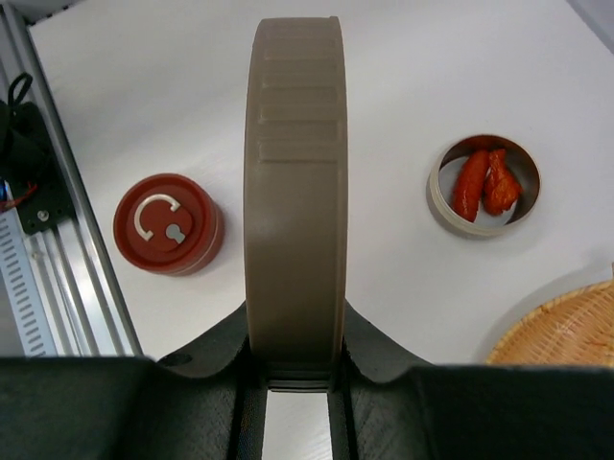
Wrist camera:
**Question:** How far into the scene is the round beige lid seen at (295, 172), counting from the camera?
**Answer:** 6.9 centimetres

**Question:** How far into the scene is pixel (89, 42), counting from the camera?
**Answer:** 57.3 centimetres

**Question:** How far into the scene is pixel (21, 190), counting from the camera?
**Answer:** 50.5 centimetres

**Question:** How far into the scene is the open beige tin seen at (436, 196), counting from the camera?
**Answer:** 41.4 centimetres

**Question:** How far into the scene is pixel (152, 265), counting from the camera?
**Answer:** 41.3 centimetres

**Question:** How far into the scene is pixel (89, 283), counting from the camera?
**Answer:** 47.9 centimetres

